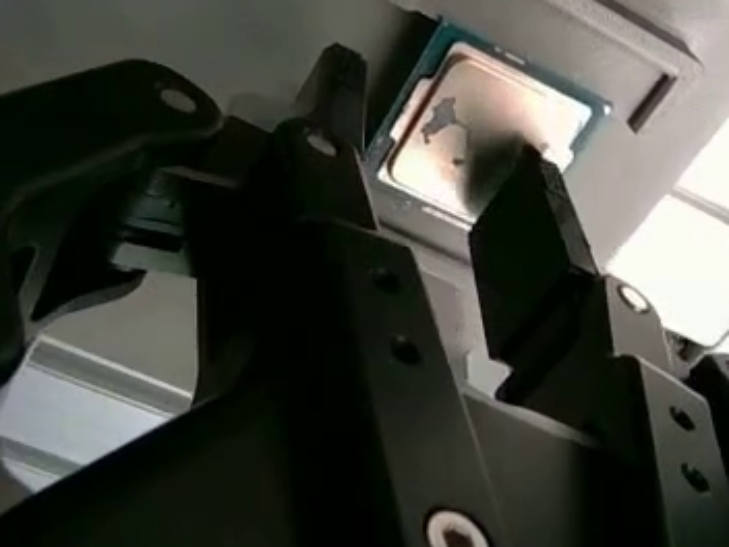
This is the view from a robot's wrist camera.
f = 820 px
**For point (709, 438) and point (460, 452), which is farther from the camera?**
point (709, 438)

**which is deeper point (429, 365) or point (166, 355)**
point (166, 355)

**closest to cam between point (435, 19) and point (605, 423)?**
point (605, 423)

